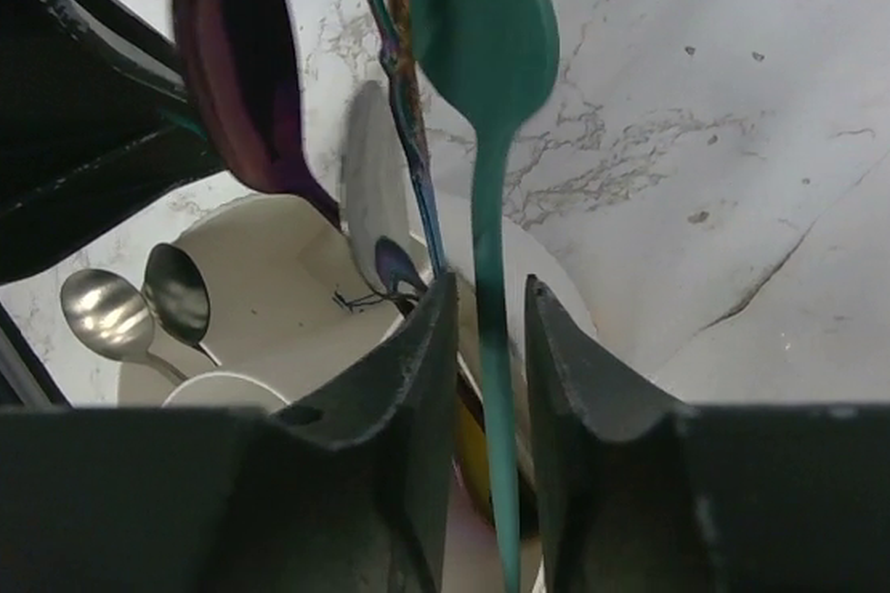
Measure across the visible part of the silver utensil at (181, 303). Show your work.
Real size ≈ 2.9 cm
Opposite edges: (154, 249), (201, 342)
Apparent size = √((201 - 154)² + (342 - 249)²) = 104 px
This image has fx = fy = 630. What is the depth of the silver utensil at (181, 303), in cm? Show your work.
Distance from the camera = focal length · real size / apparent size = 630 · 2.9 / 104 = 17.6 cm
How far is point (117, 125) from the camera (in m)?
0.147
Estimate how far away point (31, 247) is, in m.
0.143
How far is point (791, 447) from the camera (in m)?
0.033
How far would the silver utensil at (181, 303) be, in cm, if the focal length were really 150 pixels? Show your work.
Distance from the camera = focal length · real size / apparent size = 150 · 2.9 / 104 = 4.2 cm
